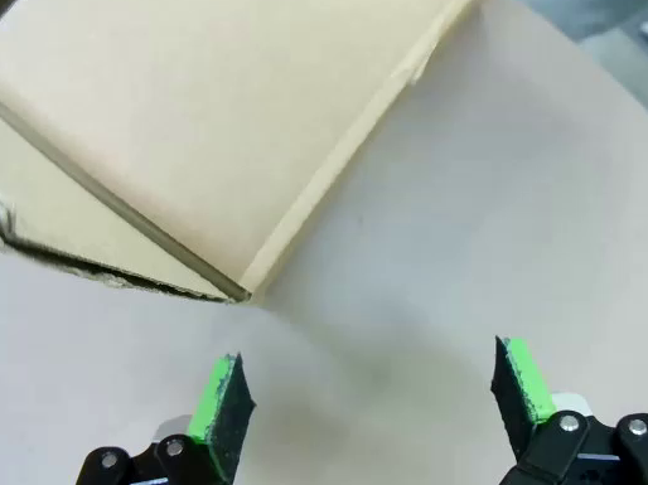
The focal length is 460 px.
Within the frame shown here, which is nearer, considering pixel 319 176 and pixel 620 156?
pixel 319 176

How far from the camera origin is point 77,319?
24.1cm

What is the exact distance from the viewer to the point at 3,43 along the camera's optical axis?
149mm

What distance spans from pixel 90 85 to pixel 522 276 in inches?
9.69

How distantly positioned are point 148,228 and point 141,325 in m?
0.123

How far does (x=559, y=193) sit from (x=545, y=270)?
2.03 inches

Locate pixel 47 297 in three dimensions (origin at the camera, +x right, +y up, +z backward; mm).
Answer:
(-166, -32, -241)

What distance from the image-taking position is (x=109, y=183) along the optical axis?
14.4 centimetres

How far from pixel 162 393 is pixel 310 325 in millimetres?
93

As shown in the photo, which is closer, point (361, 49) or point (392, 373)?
point (361, 49)

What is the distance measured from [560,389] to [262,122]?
23.6cm

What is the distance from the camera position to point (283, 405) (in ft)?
0.794

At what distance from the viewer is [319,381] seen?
245 mm

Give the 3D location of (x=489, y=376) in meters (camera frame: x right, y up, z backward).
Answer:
(0.096, -0.078, -0.250)

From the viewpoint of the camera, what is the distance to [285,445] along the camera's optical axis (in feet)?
0.784

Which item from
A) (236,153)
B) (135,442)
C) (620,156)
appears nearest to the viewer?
(236,153)

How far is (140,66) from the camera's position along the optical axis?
15.0 centimetres

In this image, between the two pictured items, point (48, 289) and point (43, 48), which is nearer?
point (43, 48)

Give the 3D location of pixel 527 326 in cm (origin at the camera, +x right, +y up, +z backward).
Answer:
(12.2, -5.1, -25.5)

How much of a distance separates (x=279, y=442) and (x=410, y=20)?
0.715 feet

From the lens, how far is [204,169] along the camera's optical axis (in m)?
0.145

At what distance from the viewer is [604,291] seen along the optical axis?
26.1 centimetres

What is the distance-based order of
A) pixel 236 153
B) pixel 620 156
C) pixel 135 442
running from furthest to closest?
pixel 620 156, pixel 135 442, pixel 236 153
